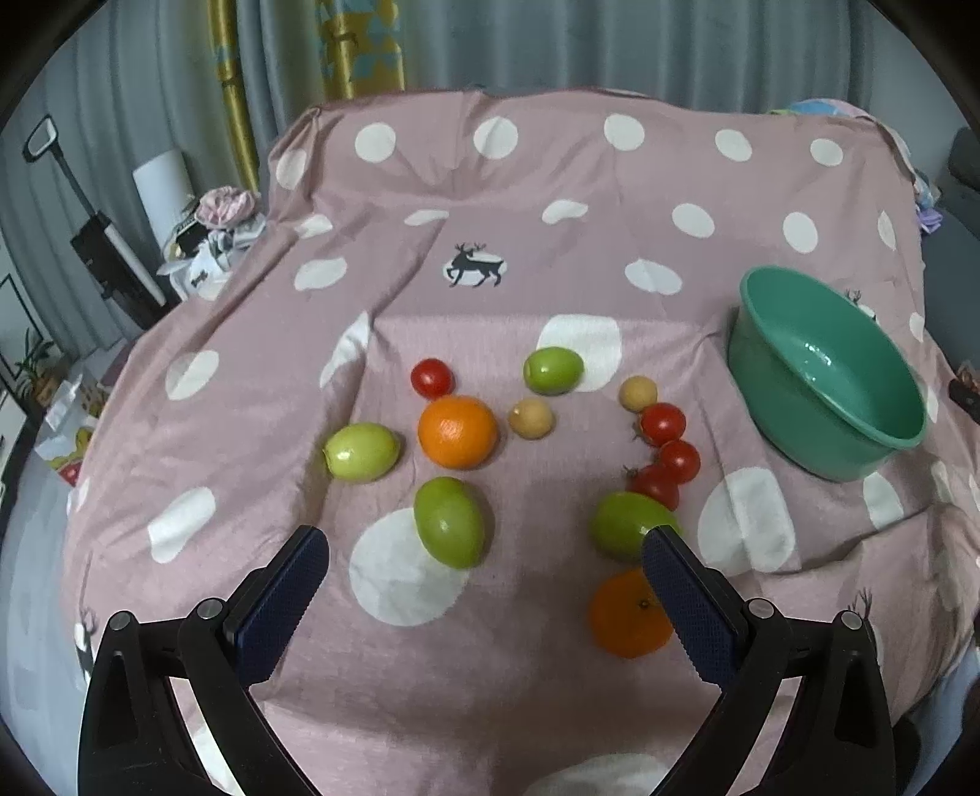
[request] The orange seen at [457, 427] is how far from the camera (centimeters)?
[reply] ~20.7 cm
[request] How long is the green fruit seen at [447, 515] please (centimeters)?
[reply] ~5.0 cm
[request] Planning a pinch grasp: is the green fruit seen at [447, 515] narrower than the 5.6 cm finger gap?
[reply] yep
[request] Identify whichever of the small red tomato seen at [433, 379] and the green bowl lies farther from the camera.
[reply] the small red tomato
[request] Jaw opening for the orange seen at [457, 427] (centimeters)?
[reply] ~4.5 cm
